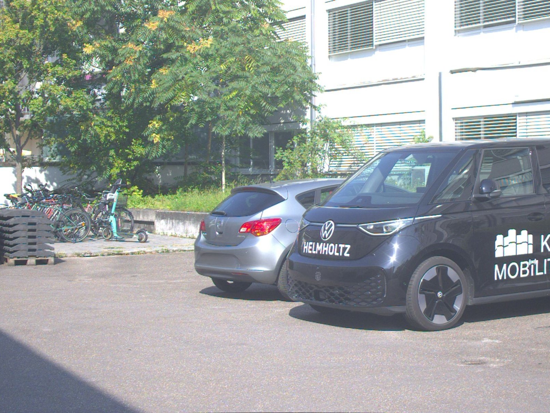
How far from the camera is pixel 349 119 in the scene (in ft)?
95.0

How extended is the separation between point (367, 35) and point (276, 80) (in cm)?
554

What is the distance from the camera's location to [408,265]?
1133 cm

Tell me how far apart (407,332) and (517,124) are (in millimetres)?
17790

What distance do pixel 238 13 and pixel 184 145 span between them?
356 cm

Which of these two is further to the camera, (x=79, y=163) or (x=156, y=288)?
(x=79, y=163)

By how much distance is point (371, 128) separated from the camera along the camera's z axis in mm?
29601

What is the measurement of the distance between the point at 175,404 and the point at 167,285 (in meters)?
9.01

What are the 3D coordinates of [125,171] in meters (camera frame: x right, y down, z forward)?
(-3.84, -0.90, 30.32)

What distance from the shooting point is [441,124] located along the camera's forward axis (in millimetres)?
27426

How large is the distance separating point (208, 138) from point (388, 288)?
65.1 ft

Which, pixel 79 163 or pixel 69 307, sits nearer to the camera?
pixel 69 307

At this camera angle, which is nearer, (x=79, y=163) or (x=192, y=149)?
(x=79, y=163)

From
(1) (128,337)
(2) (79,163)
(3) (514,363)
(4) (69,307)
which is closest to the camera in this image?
(3) (514,363)

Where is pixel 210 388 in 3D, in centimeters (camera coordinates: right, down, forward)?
(-47, 133, 867)

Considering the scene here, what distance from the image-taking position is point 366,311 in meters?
11.5

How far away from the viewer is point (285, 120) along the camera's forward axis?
1322 inches

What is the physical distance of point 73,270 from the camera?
775 inches

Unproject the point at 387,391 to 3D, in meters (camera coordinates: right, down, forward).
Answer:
(0.81, 1.33, 8.50)

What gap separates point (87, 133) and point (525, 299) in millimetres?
19635

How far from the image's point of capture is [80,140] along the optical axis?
3163cm

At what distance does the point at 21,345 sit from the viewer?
423 inches

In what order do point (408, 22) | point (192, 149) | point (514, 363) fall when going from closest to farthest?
point (514, 363)
point (408, 22)
point (192, 149)
